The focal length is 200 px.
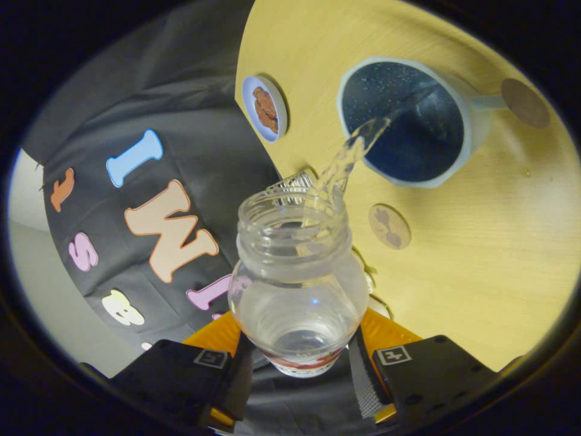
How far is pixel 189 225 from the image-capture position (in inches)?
26.65

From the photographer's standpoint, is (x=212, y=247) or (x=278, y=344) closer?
(x=278, y=344)

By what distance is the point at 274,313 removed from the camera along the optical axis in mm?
78

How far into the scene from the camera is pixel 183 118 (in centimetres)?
63.3

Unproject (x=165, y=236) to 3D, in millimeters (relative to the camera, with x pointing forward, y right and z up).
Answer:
(654, -484, -75)

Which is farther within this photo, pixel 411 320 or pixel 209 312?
pixel 209 312

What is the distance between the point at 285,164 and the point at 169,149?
0.48 metres

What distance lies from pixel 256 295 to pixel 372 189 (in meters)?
0.28

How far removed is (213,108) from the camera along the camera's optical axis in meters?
0.65

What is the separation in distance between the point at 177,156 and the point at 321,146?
0.59 meters

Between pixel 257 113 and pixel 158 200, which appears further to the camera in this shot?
pixel 158 200

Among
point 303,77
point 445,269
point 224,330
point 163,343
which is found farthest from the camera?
point 303,77

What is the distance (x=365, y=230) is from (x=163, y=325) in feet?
3.20

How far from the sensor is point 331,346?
7.5cm

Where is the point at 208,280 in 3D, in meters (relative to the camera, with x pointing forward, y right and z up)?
(0.699, -0.327, -0.278)

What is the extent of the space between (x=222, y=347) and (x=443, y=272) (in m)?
0.30

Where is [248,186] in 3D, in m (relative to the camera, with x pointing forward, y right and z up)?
(0.727, -0.159, 0.137)

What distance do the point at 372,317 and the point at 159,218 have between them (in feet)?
2.57

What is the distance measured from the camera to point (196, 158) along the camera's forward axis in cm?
67.3

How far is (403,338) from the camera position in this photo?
73 millimetres

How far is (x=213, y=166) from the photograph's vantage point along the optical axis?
69.1 centimetres

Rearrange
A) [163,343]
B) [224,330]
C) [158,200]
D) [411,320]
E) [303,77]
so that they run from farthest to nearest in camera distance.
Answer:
1. [158,200]
2. [411,320]
3. [303,77]
4. [224,330]
5. [163,343]

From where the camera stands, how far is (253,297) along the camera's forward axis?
0.08 metres
